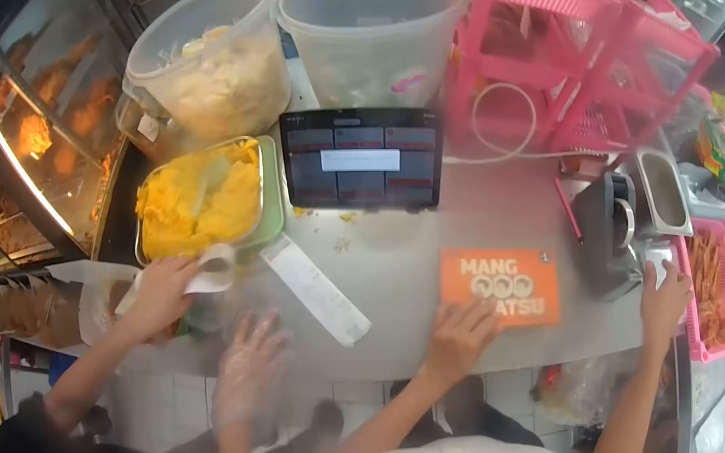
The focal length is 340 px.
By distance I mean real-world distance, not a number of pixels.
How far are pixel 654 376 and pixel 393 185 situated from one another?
46.8cm

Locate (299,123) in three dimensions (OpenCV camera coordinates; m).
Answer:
(-0.100, -0.158, 0.496)

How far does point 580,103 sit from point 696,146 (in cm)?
37.2

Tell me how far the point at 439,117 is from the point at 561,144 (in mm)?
250

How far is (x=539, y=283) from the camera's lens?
419 millimetres

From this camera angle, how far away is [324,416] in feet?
3.57

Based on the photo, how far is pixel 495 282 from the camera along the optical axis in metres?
0.43

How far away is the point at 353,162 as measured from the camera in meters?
0.52

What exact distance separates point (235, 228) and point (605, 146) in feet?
2.33

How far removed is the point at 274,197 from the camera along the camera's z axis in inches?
22.41

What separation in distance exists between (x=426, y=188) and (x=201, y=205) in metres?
0.37

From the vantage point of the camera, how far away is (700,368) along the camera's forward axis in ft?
1.14

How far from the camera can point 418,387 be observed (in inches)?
15.37

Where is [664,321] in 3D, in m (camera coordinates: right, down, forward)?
(0.348, 0.102, 0.259)

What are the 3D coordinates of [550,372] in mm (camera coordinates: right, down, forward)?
(446, 351, 657)

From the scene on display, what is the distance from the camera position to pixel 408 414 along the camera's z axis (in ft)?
1.25

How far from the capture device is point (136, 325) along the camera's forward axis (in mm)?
370

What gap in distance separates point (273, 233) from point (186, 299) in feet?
0.59
